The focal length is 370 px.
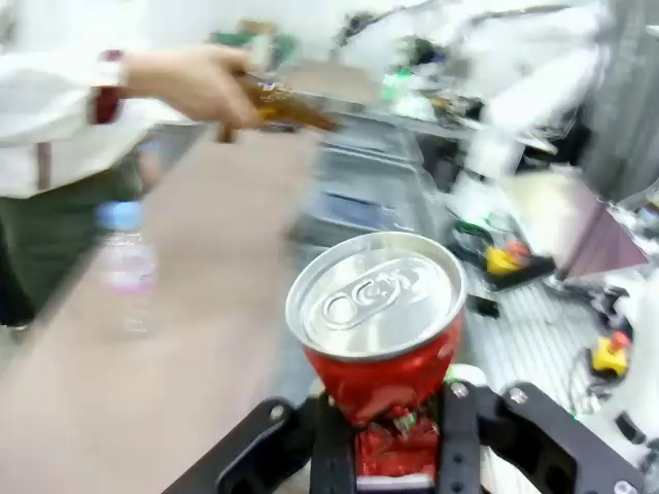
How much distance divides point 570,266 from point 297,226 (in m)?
0.783

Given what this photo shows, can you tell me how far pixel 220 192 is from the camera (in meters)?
0.694

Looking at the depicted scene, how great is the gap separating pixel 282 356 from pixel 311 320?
354mm

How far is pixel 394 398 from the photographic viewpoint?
0.093 metres

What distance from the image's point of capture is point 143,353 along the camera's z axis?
0.394m

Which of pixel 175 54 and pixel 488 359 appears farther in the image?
pixel 488 359

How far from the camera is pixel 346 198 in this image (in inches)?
28.81

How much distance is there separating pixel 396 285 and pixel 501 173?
1.020 m

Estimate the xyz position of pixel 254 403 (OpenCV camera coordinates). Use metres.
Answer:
(-0.082, 0.165, 0.380)

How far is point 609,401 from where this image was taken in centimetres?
39.7

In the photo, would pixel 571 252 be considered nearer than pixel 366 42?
Yes

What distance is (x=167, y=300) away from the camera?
0.466 metres

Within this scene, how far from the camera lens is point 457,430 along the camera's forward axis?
8.7cm

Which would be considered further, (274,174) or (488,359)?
(274,174)

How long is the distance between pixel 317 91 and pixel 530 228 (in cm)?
105.6

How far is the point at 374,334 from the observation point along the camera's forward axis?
0.092m

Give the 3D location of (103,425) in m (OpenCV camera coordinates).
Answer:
(-0.237, 0.181, 0.311)

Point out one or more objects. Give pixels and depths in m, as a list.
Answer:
- red can (376,320): 0.096 m
